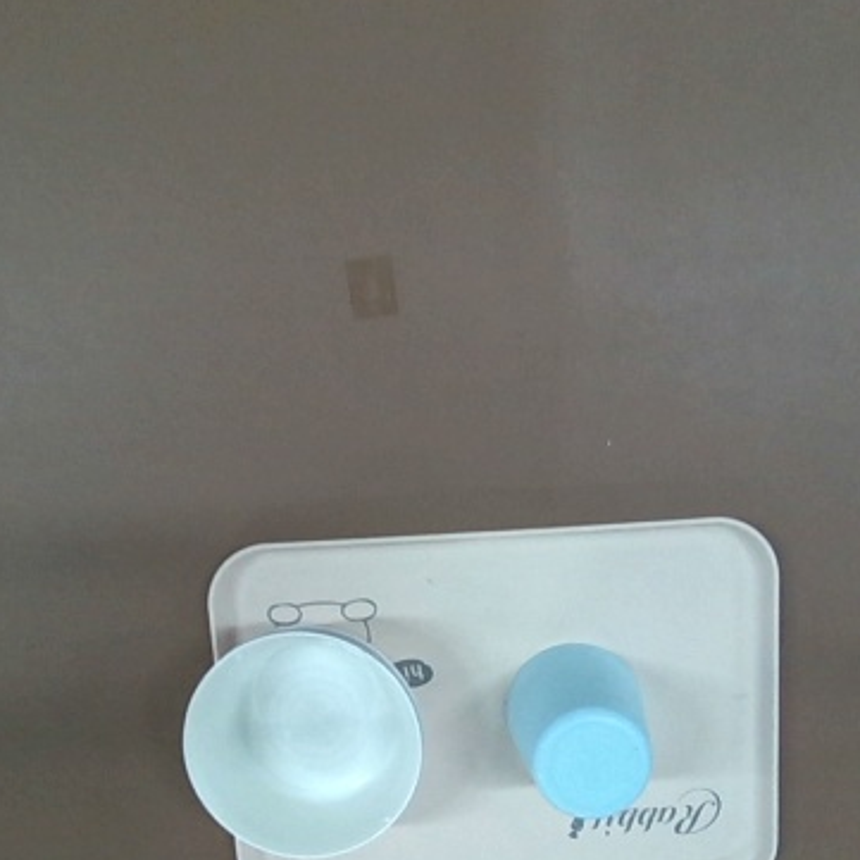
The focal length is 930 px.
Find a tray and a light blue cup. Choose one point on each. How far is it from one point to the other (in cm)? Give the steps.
Tray: pixel (672, 594), depth ≈ 50.1 cm
Light blue cup: pixel (577, 727), depth ≈ 42.9 cm
Offset in the image plane ≈ 8.6 cm
Depth offset = 50.1 - 42.9 = 7.2 cm
Total distance = √(offset in the image plane² + depth offset²) = √(8.6² + 7.2²) = 11.2 cm
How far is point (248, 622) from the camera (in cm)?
50.7
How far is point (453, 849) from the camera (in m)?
0.530
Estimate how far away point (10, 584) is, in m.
0.505
